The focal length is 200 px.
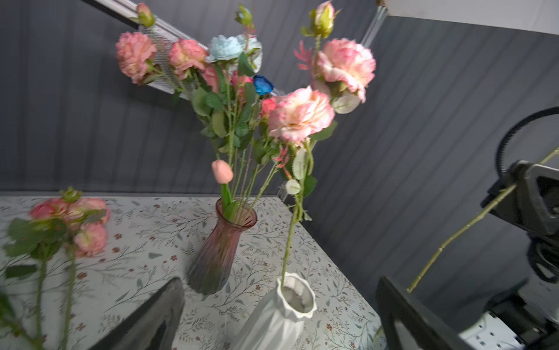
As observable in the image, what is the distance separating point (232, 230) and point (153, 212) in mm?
346

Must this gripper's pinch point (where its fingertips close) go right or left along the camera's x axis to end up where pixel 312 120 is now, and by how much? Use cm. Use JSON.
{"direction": "right", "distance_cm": 3.6}

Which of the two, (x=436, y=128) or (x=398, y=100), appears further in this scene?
(x=398, y=100)

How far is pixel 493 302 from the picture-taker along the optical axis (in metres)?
0.458

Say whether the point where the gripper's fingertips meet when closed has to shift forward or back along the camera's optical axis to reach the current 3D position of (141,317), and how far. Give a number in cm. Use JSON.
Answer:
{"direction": "back", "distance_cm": 2.6}

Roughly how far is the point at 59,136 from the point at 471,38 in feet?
3.996

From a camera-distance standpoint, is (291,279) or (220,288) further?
(220,288)

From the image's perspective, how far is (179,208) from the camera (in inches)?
26.21

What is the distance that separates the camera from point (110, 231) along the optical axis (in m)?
0.492

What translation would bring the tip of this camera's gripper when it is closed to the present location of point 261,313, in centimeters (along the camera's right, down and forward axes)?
(-2.7, 15.0, 21.1)

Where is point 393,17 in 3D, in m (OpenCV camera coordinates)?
(0.469, -0.607, 0.807)

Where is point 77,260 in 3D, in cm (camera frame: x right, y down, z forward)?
(-42.5, 16.6, 41.0)

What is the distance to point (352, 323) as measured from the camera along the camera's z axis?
2.061ft

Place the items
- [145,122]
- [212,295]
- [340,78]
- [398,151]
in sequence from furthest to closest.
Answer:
[398,151], [145,122], [212,295], [340,78]

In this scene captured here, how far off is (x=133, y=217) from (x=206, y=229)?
0.669ft

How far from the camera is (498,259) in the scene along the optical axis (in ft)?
1.867

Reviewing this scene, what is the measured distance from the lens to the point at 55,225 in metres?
0.407

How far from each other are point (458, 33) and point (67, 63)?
43.68 inches

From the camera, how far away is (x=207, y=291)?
0.465m

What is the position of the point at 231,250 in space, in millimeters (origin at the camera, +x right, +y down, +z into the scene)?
(-111, 162, 451)

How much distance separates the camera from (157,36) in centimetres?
37.6

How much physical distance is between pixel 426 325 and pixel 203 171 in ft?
2.583

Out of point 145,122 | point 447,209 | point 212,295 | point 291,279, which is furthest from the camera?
point 447,209

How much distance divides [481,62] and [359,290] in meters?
0.869

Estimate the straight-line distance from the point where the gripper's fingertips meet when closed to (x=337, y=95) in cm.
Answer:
20.1

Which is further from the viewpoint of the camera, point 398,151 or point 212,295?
point 398,151

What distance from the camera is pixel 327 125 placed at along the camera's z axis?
0.711 ft
